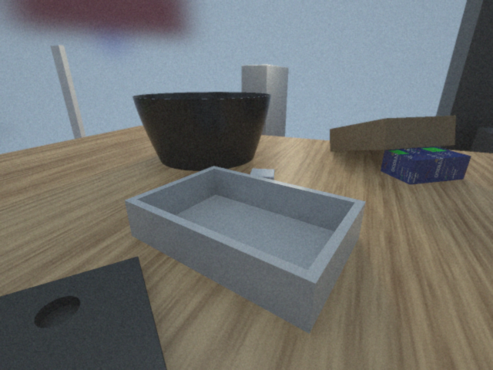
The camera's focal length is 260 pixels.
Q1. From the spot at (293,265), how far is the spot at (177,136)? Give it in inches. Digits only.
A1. 11

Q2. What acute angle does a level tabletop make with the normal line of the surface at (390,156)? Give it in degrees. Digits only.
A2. 1

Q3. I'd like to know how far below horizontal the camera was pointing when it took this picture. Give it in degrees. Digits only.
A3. 22

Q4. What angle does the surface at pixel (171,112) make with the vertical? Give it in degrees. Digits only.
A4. 11

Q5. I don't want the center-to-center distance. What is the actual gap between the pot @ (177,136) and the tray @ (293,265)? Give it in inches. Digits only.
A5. 3

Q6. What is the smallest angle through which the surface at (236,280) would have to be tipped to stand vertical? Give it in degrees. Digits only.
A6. 0

